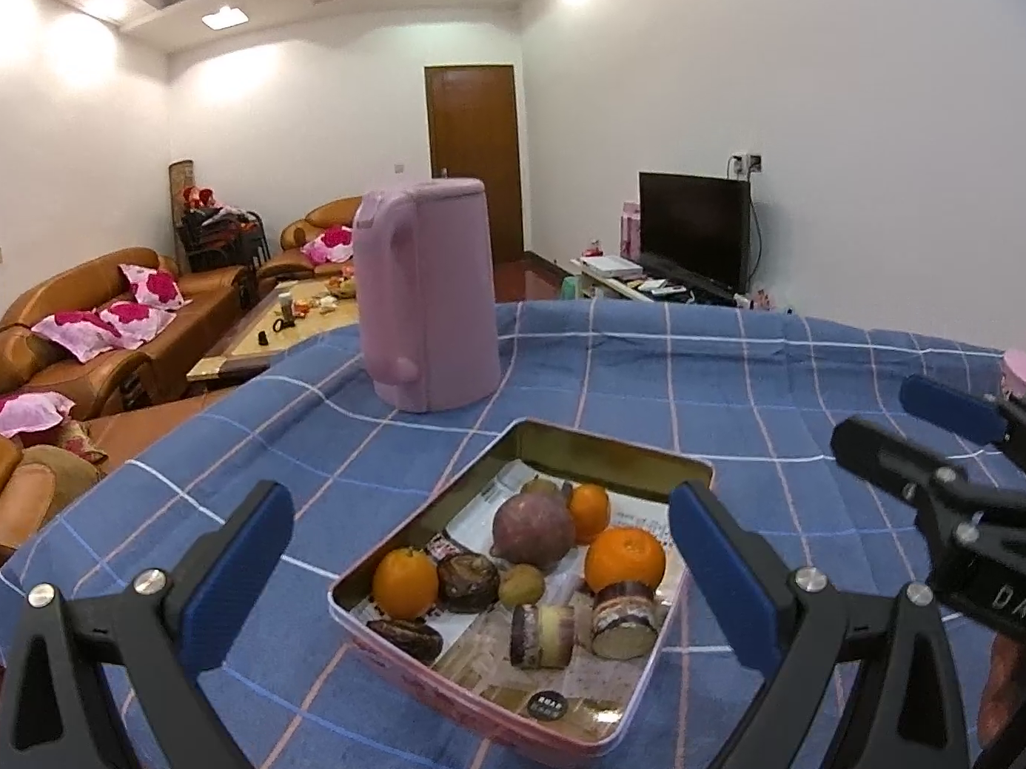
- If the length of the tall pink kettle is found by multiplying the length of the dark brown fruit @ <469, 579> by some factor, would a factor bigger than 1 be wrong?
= no
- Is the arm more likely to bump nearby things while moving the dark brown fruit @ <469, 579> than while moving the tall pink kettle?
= no
